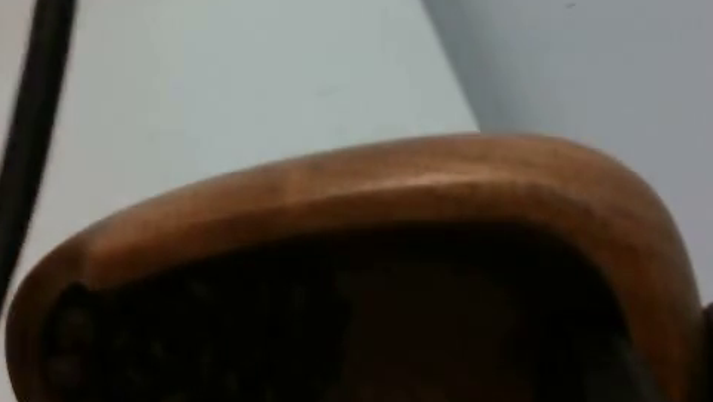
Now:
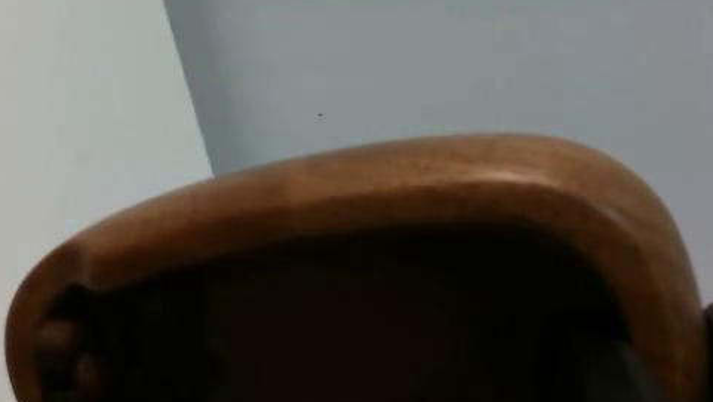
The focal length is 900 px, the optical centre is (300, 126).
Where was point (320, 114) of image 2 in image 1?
[572, 5]
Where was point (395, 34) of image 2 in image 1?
out of view
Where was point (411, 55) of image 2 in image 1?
out of view
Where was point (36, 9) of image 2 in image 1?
out of view
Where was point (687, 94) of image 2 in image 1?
out of view
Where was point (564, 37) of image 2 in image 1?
out of view
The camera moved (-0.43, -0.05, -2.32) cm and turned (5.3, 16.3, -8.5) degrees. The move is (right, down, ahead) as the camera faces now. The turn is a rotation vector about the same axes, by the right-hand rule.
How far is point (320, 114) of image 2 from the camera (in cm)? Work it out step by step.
In image 1: (572, 5)
Lens distortion: small
Without the rotation = (572, 5) rotated by (-5.3, -16.3, 8.5) degrees = (316, 114)
Disparity in x = 316 - 320 = -4 px, too small to triangulate
Estimated depth ~ 58.4 cm
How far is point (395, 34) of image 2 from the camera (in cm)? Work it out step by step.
In image 1: out of view, so can't triangulate
Estimated depth ~ 53.3 cm
